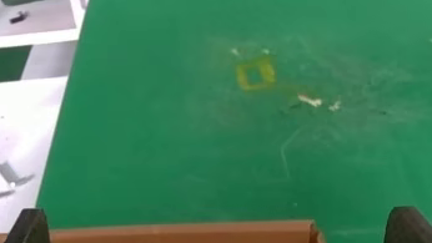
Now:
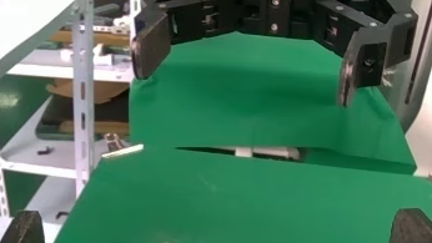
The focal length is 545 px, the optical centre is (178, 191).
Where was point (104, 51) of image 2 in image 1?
out of view
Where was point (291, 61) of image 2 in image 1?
out of view
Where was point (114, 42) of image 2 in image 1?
out of view
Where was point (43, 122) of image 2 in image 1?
out of view
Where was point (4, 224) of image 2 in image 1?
out of view
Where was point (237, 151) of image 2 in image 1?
out of view
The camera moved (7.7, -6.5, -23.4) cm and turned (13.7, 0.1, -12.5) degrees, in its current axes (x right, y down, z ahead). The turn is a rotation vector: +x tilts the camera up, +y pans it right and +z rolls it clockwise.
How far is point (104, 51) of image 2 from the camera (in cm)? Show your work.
Same point in image 1: out of view, so can't triangulate
Depth ≈ 163.4 cm
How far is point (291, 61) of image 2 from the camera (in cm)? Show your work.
Same point in image 1: out of view, so can't triangulate
Depth ≈ 138.0 cm
